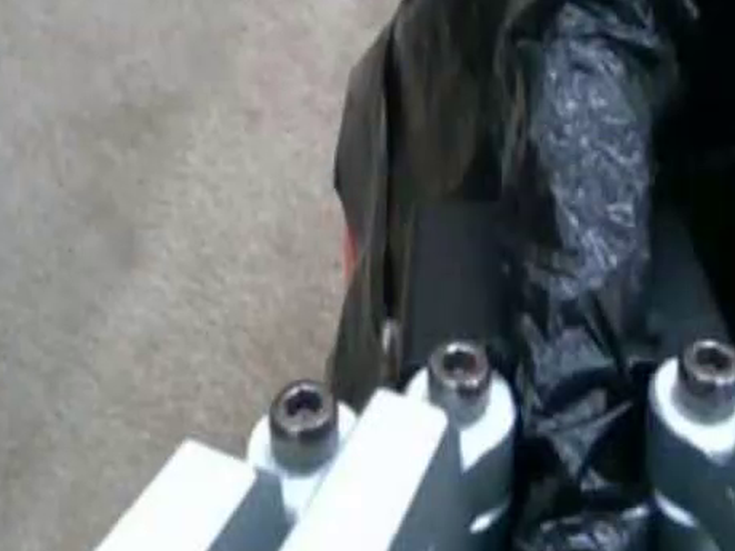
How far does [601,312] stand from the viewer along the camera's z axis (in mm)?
92

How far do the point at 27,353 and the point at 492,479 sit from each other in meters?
0.378

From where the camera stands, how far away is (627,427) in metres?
0.090

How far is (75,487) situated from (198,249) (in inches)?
4.79

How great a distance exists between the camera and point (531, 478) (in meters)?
0.091

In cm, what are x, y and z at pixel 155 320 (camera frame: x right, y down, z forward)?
(-11.3, 1.7, 44.7)

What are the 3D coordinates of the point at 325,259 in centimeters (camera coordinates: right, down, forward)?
(-2.4, -0.8, 49.7)

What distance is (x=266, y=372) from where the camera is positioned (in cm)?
45.2

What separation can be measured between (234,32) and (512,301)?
1.603ft

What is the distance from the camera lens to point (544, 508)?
8.8cm

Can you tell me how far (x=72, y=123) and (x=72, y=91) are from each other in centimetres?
1.9

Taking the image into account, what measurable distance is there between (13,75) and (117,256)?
0.368 feet

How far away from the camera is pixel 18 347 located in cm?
42.0

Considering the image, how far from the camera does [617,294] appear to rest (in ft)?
0.304

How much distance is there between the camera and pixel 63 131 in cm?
48.1

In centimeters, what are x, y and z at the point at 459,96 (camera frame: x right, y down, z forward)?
(1.6, -2.3, 13.1)

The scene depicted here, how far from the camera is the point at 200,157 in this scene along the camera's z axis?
0.502 meters
